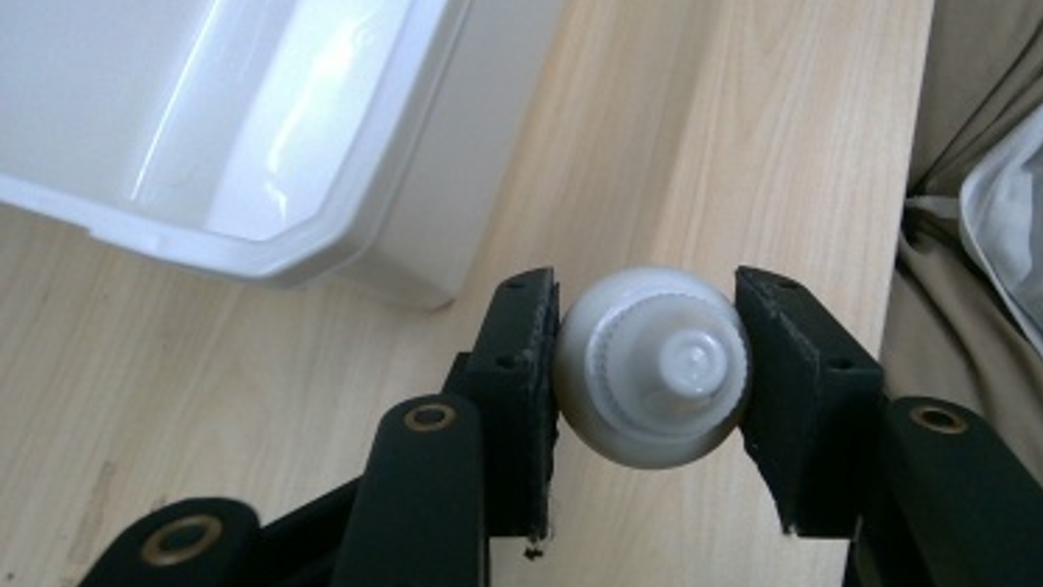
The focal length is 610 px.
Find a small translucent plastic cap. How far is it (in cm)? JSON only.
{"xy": [652, 353], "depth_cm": 8.3}
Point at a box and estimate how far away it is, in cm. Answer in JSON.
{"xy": [264, 93], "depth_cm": 27.0}
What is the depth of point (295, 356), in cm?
24.7
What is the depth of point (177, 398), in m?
0.25
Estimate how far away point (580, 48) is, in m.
0.27
